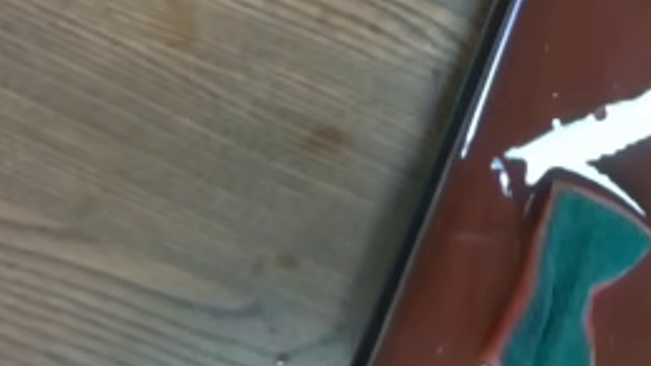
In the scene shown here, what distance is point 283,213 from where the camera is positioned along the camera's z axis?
40.2cm

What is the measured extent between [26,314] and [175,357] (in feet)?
0.233

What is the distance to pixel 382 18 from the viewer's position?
0.388 metres

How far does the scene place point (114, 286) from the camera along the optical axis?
0.416 meters

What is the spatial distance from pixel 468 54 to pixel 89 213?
191mm

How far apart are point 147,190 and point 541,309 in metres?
0.193

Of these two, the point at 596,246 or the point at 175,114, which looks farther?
the point at 175,114

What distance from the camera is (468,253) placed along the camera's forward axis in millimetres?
386

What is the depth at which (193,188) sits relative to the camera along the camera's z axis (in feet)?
1.337

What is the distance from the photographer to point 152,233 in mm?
412

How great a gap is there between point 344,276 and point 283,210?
0.042m

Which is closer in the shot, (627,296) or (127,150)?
(627,296)

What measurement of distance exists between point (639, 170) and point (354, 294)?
0.487 feet

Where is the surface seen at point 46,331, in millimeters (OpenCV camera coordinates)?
(-126, 69, 423)

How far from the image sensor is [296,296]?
40.4cm

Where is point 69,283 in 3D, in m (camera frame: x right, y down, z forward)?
(-0.115, 0.047, 0.420)

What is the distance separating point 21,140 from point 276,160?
117mm

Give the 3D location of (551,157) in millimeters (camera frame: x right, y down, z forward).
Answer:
(107, -12, 377)

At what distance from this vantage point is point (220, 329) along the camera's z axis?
0.410m

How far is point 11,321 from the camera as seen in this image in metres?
0.425
